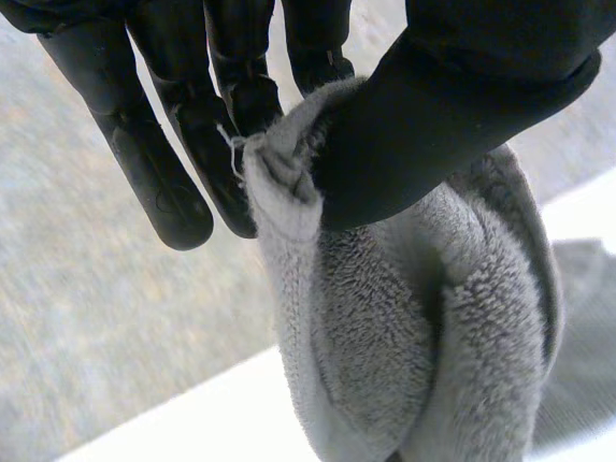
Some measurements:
Prompt: Who's closer to the camera, pixel <70, 112> or pixel <368, 63>?
Response: pixel <70, 112>

Prompt: Between pixel <268, 379> and pixel <362, 10>, which is nearer the lens?
Response: pixel <268, 379>

Prompt: How far away from the viewer does pixel <166, 279> sit? Report lengths in cm. Number only.
Response: 54.6

Prompt: How far is pixel <178, 352> from me, looking through this camera? Report lengths in cm. Number only.
Response: 55.3

